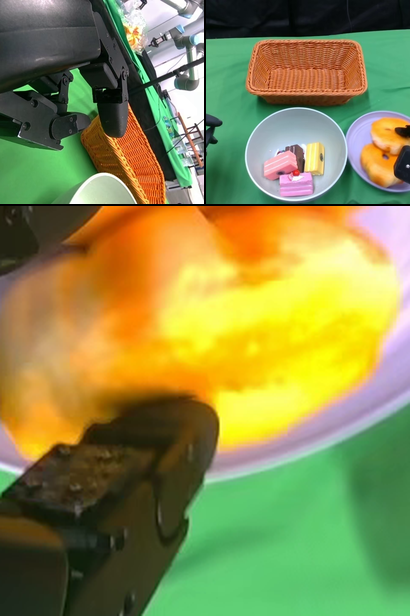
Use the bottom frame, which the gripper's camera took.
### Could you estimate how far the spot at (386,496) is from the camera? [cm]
around 30.0 centimetres

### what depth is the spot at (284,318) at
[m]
around 0.131 metres

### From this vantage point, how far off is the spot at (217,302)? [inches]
around 4.8 inches

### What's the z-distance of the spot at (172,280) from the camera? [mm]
around 118 millimetres

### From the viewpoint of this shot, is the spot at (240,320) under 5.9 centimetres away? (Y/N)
N

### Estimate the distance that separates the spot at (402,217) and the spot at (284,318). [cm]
around 8.0 centimetres

